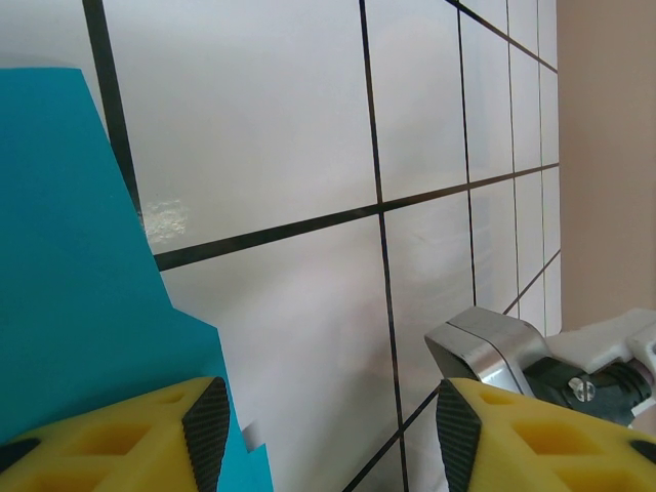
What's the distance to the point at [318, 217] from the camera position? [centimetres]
13.5
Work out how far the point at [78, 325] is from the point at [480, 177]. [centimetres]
23.8
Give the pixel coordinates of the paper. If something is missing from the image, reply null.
[72, 267]
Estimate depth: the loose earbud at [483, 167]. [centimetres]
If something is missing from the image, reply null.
null
